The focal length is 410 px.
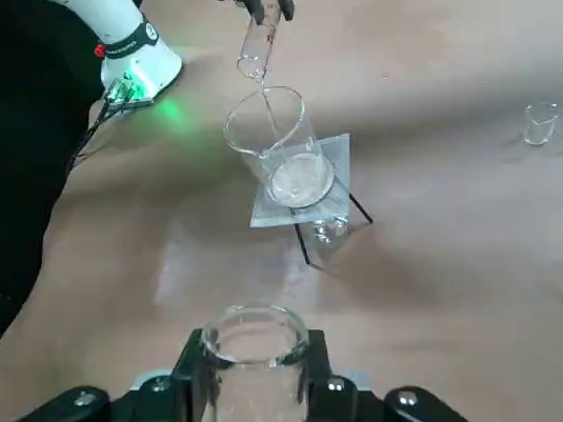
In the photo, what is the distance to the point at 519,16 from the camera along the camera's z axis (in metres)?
0.707

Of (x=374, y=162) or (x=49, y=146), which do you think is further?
(x=49, y=146)

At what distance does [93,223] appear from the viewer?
0.835 m

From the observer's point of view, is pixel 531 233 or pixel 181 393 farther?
pixel 531 233

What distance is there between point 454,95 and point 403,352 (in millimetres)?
426

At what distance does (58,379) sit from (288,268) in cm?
42.1

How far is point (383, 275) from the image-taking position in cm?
55.4

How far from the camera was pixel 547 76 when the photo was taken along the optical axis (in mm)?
622

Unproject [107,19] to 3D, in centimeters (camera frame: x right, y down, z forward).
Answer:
(-36.3, -40.1, 84.2)

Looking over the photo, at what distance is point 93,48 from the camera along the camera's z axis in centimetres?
108.3

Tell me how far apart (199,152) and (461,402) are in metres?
0.624

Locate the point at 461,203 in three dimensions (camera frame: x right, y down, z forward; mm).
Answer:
(251, -10, 567)

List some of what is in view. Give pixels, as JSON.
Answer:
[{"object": "cylinder", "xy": [259, 37]}]

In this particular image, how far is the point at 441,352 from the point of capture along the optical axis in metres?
0.480

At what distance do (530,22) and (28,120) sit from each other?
1033 millimetres

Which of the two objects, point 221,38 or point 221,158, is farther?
point 221,38

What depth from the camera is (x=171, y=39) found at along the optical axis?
1.130 meters

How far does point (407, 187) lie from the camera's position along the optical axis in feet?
2.003
